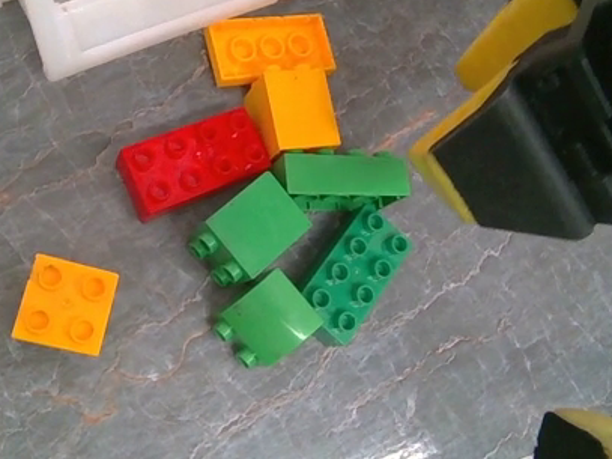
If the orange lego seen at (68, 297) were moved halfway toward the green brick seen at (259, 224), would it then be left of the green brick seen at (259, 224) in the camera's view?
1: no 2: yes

2

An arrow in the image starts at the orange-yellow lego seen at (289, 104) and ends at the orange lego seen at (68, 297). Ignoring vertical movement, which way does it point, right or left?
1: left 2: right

1

